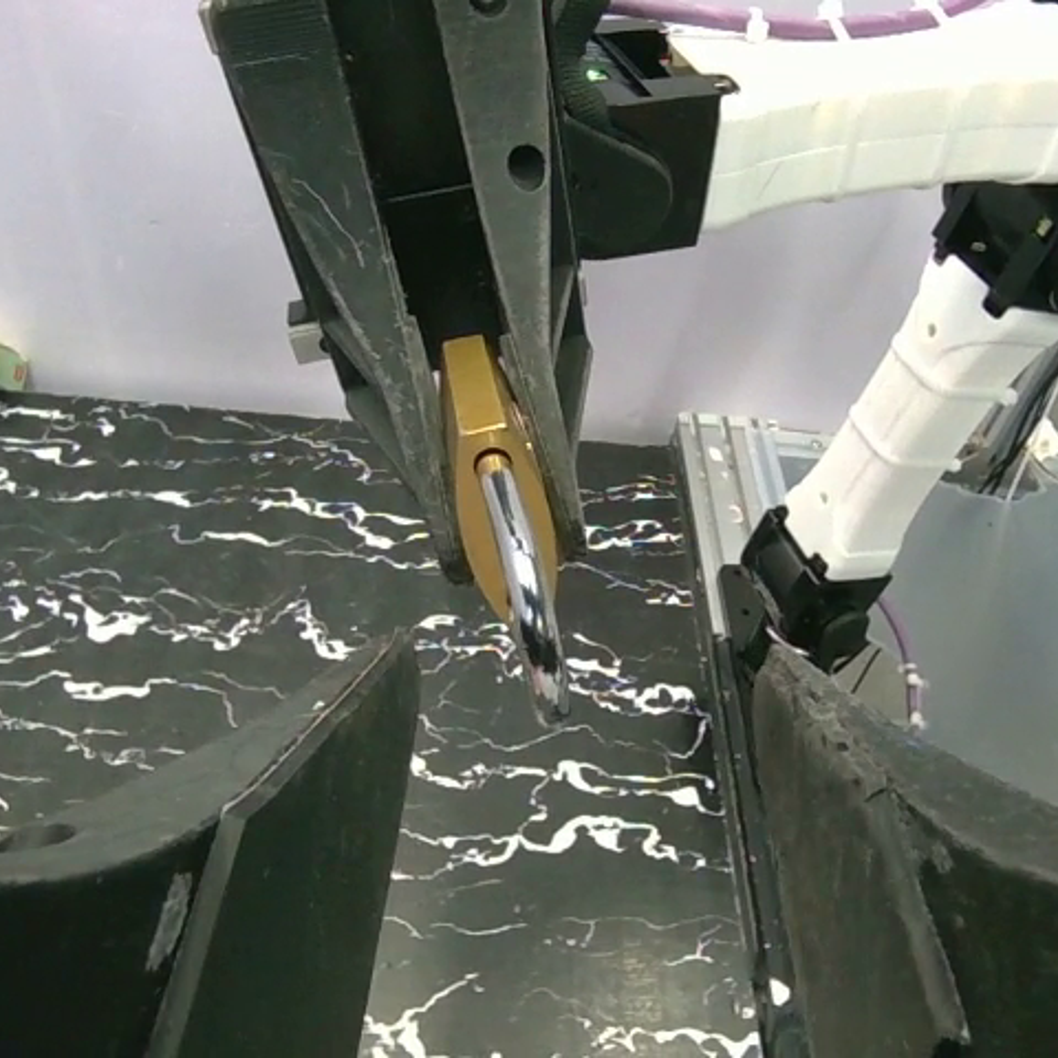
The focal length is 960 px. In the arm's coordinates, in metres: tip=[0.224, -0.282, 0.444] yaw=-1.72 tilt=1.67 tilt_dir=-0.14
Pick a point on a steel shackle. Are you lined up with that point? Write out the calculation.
Steel shackle: pixel (527, 569)
Where the gripper would land, going straight down: (570, 673)
Gap right in the image ~ -0.008 m
Gap up in the image ~ 0.019 m
Image right, in the arm's axes = (cos(yaw), sin(yaw)) = (cos(-1.72), sin(-1.72)) = (-0.149, -0.989)
Image up, in the arm's axes = (-sin(yaw), cos(yaw)) = (0.989, -0.149)
Move = gap right * image right + gap up * image up = -0.008 * (-0.149, -0.989) + 0.019 * (0.989, -0.149) = (0.020, 0.005) m
Goal = tip + move = (0.224, -0.282) + (0.020, 0.005) = (0.244, -0.277) m
Distance to move = sqrt(0.020**2 + 0.005**2) = 0.021 m
Lined up (within 0.02 m)? 0.021 >= 0.02, so no
